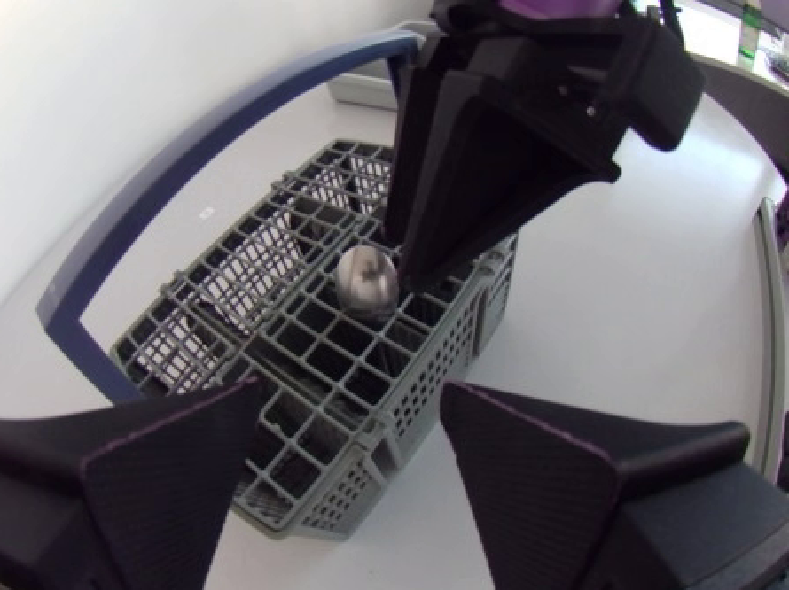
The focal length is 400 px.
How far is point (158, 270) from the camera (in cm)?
42.0
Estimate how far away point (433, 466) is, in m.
0.242
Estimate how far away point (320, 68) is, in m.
0.133
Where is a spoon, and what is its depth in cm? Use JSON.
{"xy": [367, 275], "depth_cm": 17.3}
